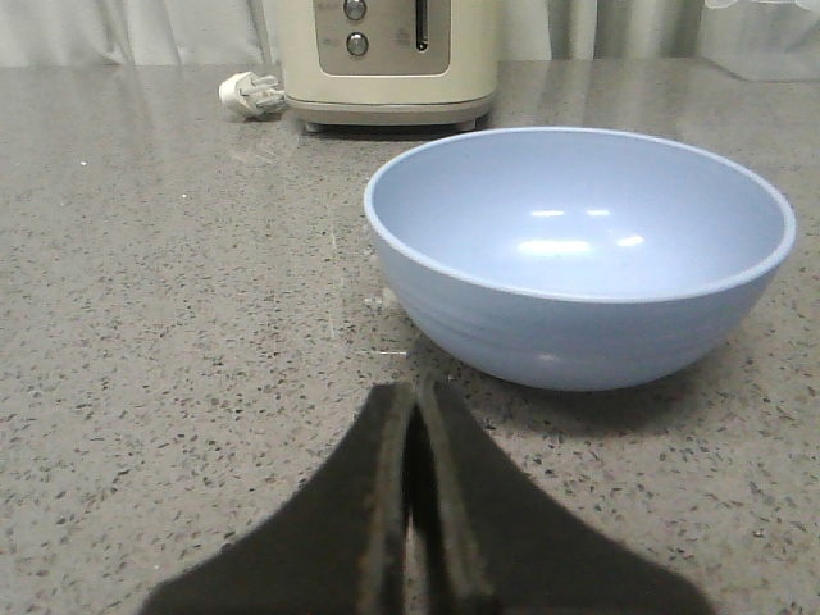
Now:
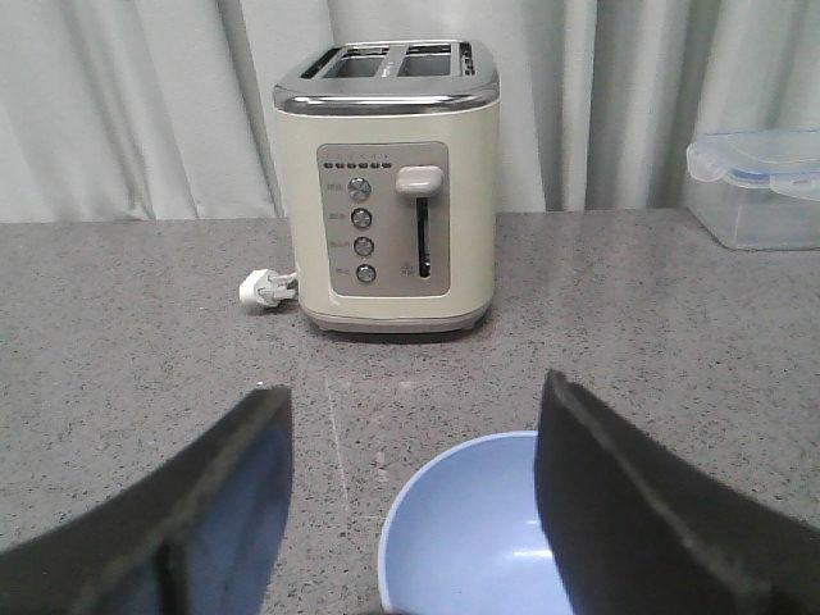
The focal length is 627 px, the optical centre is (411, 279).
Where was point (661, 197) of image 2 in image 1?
[674, 52]
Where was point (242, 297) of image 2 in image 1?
[223, 98]
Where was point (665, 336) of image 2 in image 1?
[681, 135]
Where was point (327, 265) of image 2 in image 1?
[313, 35]
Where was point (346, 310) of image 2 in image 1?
[335, 94]
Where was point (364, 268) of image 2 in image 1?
[355, 37]
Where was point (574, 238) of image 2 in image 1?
[582, 77]
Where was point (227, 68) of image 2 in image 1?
out of view
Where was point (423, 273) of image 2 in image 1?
[420, 45]
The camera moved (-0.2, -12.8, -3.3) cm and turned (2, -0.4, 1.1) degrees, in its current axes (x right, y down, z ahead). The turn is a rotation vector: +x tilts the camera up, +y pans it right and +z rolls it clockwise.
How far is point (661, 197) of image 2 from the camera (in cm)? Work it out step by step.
In image 1: (674, 52)
Lens distortion: small
Without the rotation = (674, 52) rotated by (-2, 0.4, -1.1) degrees = (672, 71)
Parallax in y = 71 − 197 = -126 px
Pixels from centre = 71 − 279 = -208 px
Depth = (focal length × move down − pixels from centre × move ahead) / parallax = (627 × (-12.8) − (-208) × (-3.3)) / (-126) = (-8025.6 − 686.4) / (-126) = -8712 / (-126) = 69.1 cm
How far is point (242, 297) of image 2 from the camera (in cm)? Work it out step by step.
In image 1: (223, 98)
Lens distortion: small
Without the rotation = (223, 98) rotated by (-2, 0.4, -1.1) degrees = (226, 125)
Parallax in y = 125 − 297 = -172 px
Pixels from centre = 125 − 279 = -154 px
Depth = (focal length × move down − pixels from centre × move ahead) / parallax = (627 × (-12.8) − (-154) × (-3.3)) / (-172) = (-8025.6 − 508.2) / (-172) = -8533.8 / (-172) = 49.6 cm
